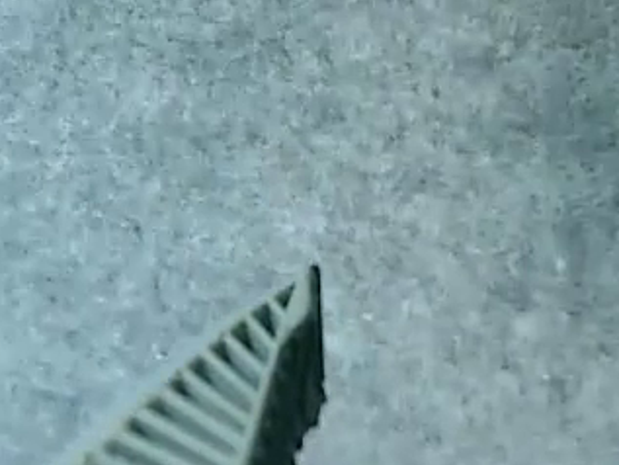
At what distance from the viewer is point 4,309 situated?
8.30 inches

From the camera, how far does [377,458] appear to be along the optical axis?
0.187 meters

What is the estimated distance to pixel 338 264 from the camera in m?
0.183

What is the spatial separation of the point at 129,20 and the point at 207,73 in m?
0.020

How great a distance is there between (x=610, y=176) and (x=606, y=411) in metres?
0.046

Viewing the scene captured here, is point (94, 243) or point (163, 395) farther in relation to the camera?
point (94, 243)

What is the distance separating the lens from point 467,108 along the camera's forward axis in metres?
0.169

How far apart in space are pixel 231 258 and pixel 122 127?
3.7 cm

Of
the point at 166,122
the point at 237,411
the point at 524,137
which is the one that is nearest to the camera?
the point at 237,411

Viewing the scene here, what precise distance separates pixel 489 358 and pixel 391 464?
3.1 centimetres

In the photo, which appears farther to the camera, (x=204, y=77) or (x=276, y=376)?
(x=204, y=77)

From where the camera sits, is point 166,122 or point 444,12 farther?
point 166,122

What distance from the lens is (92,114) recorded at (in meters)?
0.196

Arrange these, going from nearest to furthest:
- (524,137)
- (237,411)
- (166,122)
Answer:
(237,411), (524,137), (166,122)

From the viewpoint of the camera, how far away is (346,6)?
173 millimetres

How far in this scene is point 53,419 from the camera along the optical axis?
8.32 inches

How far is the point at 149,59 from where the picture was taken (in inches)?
7.44

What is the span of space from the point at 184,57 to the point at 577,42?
81 millimetres

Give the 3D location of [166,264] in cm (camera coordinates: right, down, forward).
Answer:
(-3.0, 0.7, 19.6)

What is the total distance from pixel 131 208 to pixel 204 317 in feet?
0.093

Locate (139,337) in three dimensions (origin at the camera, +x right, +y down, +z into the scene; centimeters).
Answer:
(-3.7, 2.3, 20.1)

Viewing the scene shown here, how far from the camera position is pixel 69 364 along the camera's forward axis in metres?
0.208

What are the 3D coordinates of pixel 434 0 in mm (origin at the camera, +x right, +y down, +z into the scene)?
(24, -45, 167)
